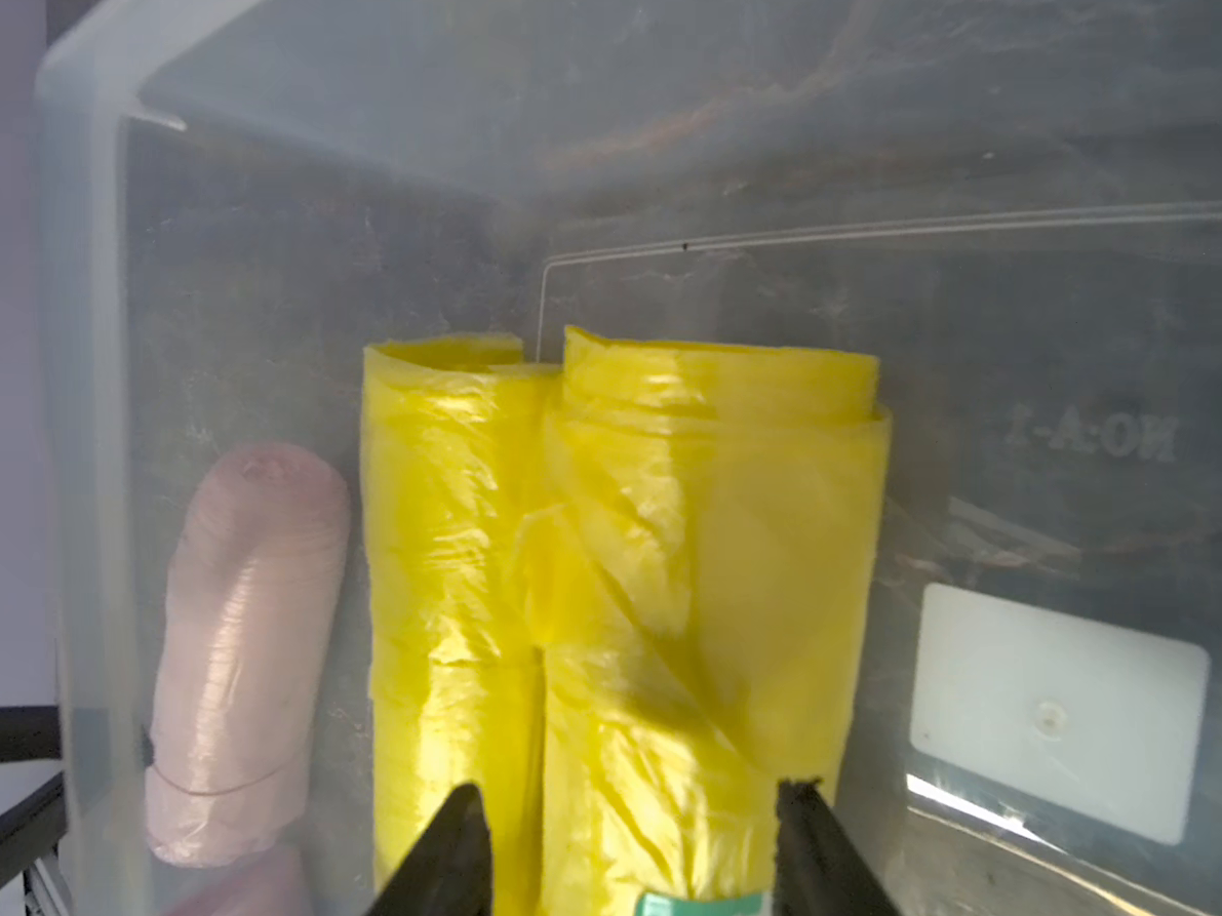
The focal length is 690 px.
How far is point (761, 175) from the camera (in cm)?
14.0
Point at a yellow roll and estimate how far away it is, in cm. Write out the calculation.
Position in the image: (705, 541)
Edge pixels: (546, 694), (848, 726)
Apparent span = √((848 − 546)² + (726 − 694)²) = 304 px
Real span ≈ 4.7 cm
Distance = focal length × real span / apparent span = 690 × 4.7 / 304 = 10.7 cm
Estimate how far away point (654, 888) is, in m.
0.099
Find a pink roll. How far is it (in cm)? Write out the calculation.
Position in the image: (261, 553)
Edge pixels: (209, 866), (276, 444)
Apparent span = √((276 − 209)² + (866 − 444)²) = 427 px
Real span ≈ 13.9 cm
Distance = focal length × real span / apparent span = 690 × 13.9 / 427 = 22.5 cm
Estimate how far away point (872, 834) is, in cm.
13.6
